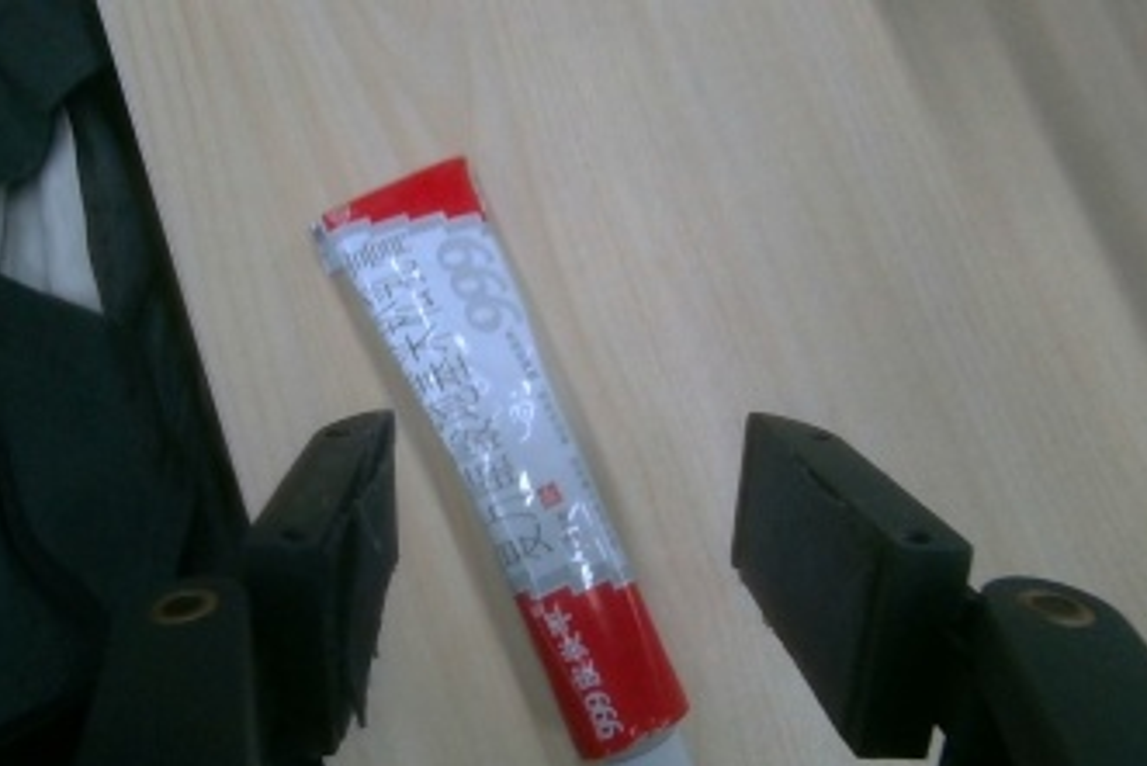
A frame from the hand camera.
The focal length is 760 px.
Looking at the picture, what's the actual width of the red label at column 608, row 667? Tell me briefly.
Roughly 0.8 inches.

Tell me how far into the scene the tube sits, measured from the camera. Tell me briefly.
Maybe 5.2 inches.

